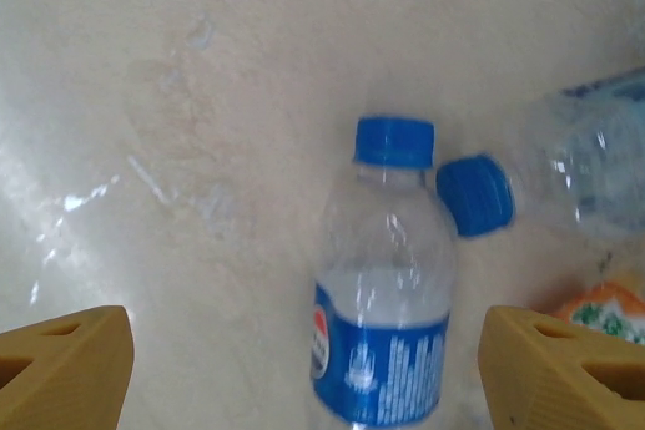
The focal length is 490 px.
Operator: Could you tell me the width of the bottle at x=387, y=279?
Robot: 5.2 cm.
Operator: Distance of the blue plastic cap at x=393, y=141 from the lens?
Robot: 18.2 cm.
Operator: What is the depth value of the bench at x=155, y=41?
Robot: 19.8 cm.
